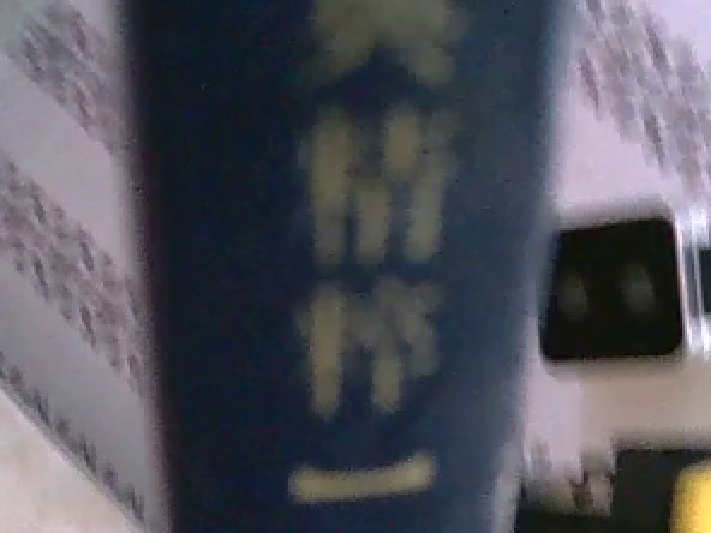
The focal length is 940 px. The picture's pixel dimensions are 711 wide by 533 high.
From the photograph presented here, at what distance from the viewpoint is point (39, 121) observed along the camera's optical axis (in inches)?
32.10

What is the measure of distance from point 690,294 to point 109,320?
62.7cm

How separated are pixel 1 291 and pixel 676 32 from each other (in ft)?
1.925

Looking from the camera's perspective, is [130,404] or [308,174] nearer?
[308,174]

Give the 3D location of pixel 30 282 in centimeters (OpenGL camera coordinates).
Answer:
(-28.5, -1.4, -81.9)

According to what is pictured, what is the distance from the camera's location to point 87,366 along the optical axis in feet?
2.630

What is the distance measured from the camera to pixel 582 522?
24.6 cm

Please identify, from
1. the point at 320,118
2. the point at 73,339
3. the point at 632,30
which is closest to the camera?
the point at 320,118

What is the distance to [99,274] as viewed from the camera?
800mm

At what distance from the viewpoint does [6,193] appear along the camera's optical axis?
32.47 inches

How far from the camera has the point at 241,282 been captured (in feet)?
0.130

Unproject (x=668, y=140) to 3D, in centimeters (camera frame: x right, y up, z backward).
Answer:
(22.0, 8.7, -67.9)

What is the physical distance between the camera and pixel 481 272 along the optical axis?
0.137ft

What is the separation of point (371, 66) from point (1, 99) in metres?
0.856

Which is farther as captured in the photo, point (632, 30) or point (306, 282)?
point (632, 30)

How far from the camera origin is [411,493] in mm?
44

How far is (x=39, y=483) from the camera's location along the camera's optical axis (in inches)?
25.69

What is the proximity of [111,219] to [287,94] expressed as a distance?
2.577 ft

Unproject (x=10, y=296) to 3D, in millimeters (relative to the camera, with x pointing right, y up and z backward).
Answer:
(-305, -27, -824)

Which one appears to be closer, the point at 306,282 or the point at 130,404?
the point at 306,282

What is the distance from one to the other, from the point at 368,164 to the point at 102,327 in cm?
79.2

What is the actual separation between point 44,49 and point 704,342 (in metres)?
0.701

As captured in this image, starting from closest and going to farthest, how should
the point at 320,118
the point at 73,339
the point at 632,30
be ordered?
the point at 320,118
the point at 632,30
the point at 73,339
